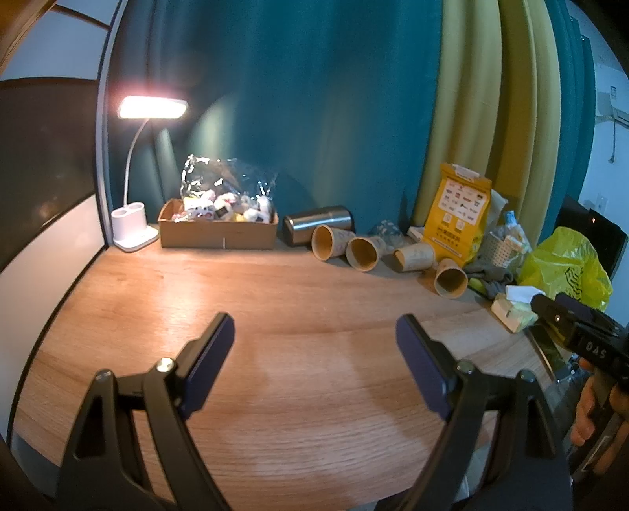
Input: Find the real distance, not the image one, between the spot at pixel (304, 434) and the lit desk lamp located at (134, 232). (Unit: centimeters) Answer in a sentence.
Output: Between the spot at pixel (304, 434) and the lit desk lamp located at (134, 232), the distance is 50.8 centimeters.
Input: Find the real distance, not the image one, between the steel tumbler located at (317, 221) and the wooden table located at (275, 299). (Unit: centimeters) Answer in a sentence.
Output: Between the steel tumbler located at (317, 221) and the wooden table located at (275, 299), the distance is 22.2 centimeters.
Input: Find the real distance, not the image one, between the spot at pixel (166, 118) and the spot at pixel (355, 100). (Unit: centimeters) Answer in a sentence.
Output: Between the spot at pixel (166, 118) and the spot at pixel (355, 100), the distance is 42.3 centimeters.
Input: Find the real distance, not the image one, between the spot at pixel (412, 80) and the spot at pixel (116, 344). (Unit: centimeters) Answer in a sentence.
Output: Between the spot at pixel (412, 80) and the spot at pixel (116, 344), the distance is 81.7 centimeters.
